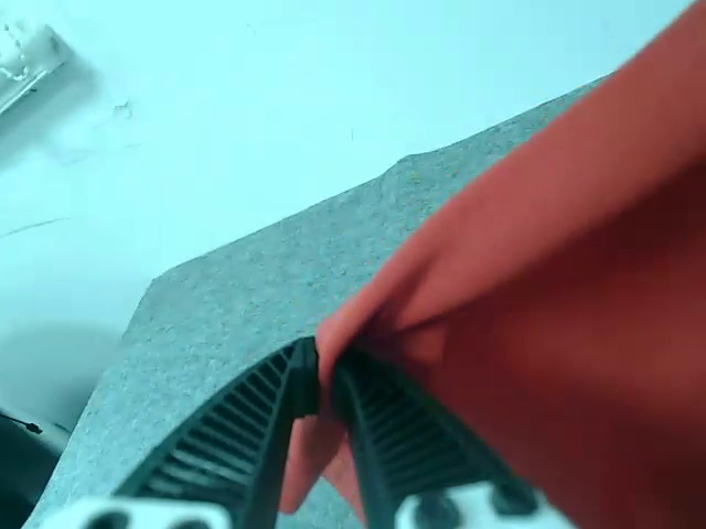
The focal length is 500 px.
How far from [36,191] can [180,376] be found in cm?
28.9

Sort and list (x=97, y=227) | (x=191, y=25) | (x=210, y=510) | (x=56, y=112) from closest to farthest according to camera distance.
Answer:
1. (x=210, y=510)
2. (x=191, y=25)
3. (x=56, y=112)
4. (x=97, y=227)

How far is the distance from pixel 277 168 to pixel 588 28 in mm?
292

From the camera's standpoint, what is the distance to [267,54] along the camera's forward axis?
42.0 centimetres

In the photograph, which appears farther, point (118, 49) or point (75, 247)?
point (75, 247)

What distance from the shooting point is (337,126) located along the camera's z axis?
18.01 inches

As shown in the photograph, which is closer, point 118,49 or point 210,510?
point 210,510

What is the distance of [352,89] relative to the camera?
0.433 m

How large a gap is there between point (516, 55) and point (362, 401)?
1.245 feet

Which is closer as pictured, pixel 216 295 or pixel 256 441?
pixel 256 441

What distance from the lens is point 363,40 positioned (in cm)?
40.3

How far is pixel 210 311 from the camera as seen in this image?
51.7cm

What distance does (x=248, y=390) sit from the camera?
4.15 inches

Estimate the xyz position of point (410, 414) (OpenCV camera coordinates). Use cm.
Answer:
(1.2, 3.0, 9.8)

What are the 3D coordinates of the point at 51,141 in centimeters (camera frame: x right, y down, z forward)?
(-31.1, -12.8, 51.8)

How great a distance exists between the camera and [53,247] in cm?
62.3

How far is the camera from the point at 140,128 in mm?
488

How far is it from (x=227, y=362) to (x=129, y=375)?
0.475 ft

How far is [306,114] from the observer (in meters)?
0.453

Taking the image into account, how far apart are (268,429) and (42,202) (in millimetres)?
596

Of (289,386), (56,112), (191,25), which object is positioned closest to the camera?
(289,386)

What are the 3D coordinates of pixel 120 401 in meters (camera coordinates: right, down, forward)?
(-0.224, 0.133, 0.487)

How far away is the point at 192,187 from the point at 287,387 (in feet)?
1.496
